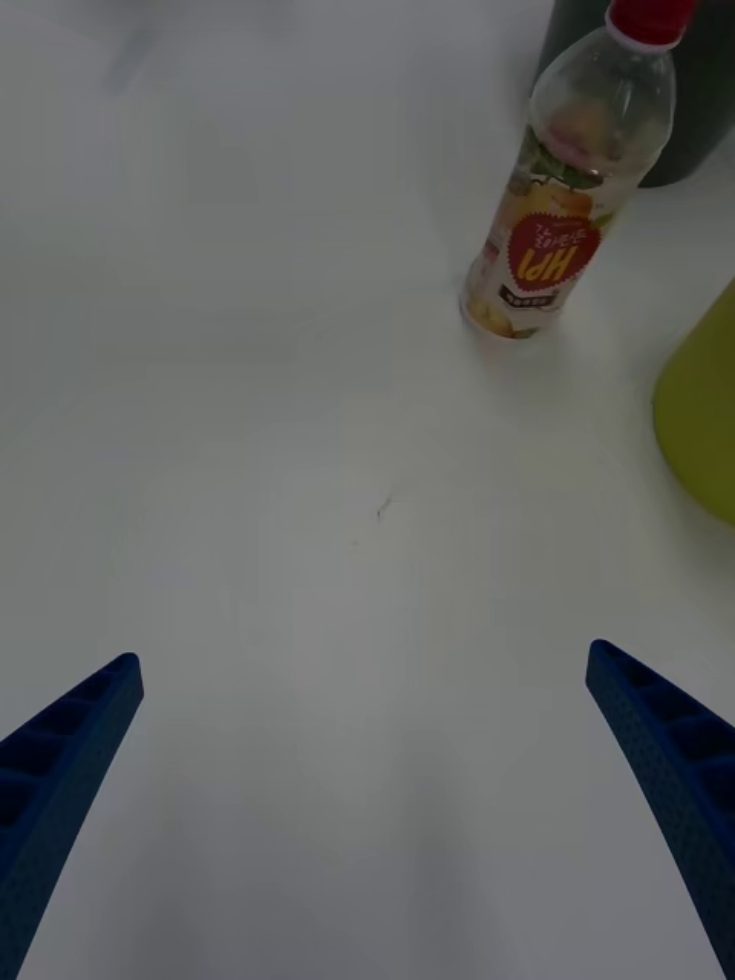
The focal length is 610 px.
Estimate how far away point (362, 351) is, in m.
0.388
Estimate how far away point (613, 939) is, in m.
0.292
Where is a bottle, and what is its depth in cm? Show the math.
Position in the image: (570, 184)
Edge pixels: (522, 142), (637, 183)
Apparent size = sqrt((637 - 522)**2 + (183 - 142)**2) = 122 px
Real size ~ 5.9 cm
Distance from the camera = focal length * real size / apparent size = 610 * 5.9 / 122 = 29.5 cm
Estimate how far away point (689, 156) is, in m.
0.455
